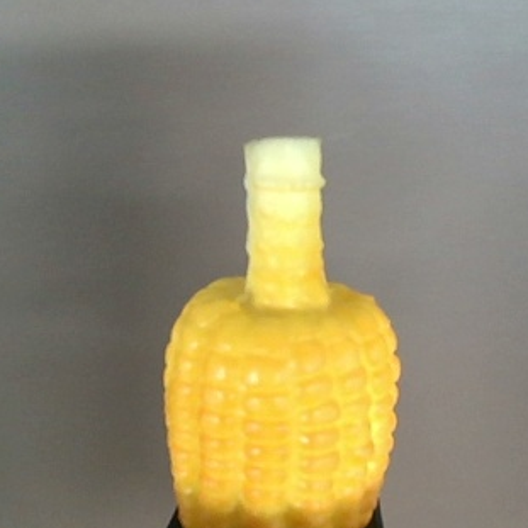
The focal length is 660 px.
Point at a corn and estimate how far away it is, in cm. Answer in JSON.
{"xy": [279, 359], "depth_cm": 12.6}
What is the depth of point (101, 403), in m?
0.346
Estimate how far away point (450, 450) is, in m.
0.360
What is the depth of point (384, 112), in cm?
29.4
